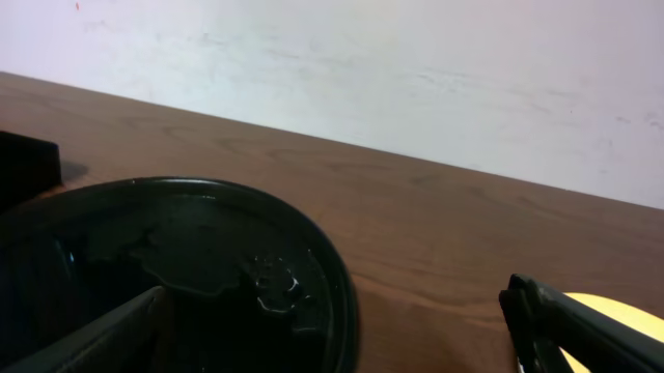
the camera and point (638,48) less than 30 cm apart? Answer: no
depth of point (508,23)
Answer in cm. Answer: 49.6 cm
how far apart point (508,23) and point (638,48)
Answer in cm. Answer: 18.1 cm
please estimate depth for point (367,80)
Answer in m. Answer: 0.574 m
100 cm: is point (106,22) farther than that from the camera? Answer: no
